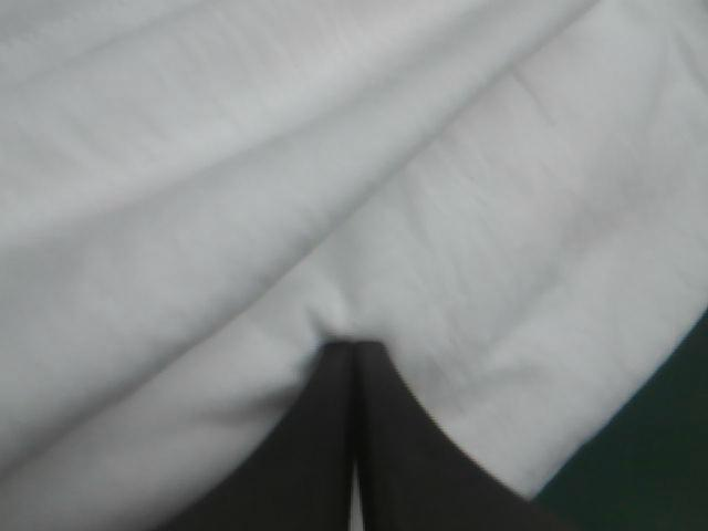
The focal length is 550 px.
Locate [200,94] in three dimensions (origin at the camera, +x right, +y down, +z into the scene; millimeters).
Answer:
(-31, -30, 114)

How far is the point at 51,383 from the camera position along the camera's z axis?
0.301ft

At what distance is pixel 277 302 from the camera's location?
0.117 m

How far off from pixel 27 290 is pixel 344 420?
0.188 feet

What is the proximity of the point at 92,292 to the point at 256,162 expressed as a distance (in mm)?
41

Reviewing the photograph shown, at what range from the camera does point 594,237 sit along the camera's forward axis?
0.167 metres

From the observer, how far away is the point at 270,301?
0.116 meters

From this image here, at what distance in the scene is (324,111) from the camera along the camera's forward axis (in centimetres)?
12.6

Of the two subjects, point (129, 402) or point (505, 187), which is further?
point (505, 187)

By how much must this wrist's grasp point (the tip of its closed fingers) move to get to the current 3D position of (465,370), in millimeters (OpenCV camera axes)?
(27, 2, 17)

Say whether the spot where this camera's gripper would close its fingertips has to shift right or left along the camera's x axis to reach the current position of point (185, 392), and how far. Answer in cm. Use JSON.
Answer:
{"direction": "left", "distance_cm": 3.3}

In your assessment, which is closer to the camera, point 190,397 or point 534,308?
point 190,397

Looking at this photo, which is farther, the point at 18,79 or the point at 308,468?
the point at 18,79

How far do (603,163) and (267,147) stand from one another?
0.363ft

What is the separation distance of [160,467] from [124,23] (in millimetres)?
86

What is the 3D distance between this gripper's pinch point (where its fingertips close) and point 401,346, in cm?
1.5

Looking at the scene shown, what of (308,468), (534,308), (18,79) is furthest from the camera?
(534,308)

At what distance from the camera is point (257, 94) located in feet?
0.393

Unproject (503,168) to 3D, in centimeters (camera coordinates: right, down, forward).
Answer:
(4.3, -1.9, 15.3)

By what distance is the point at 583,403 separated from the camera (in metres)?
0.152

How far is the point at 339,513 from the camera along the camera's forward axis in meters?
0.065

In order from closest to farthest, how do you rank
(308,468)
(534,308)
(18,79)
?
(308,468) < (18,79) < (534,308)

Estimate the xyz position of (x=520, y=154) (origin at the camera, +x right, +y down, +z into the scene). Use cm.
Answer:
(4.9, -2.4, 15.7)

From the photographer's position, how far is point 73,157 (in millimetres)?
101

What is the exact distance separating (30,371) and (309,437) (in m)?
0.048

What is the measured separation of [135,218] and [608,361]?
13.3 cm

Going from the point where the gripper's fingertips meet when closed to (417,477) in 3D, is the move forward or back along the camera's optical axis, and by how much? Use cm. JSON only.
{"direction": "back", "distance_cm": 5.1}
